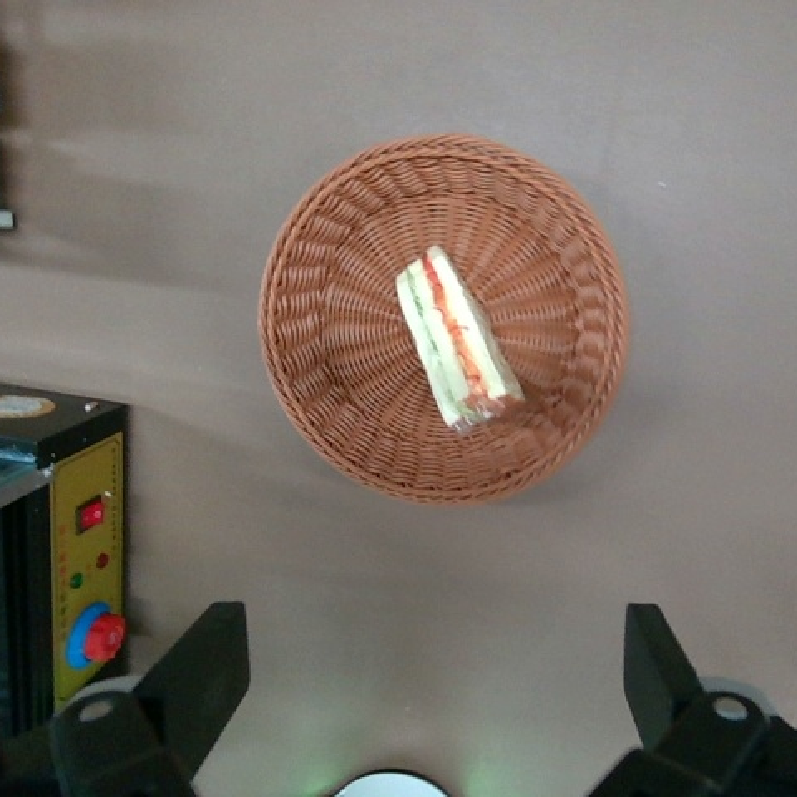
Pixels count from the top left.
Wider than 60 centimeters? I mean the basket.
Nope
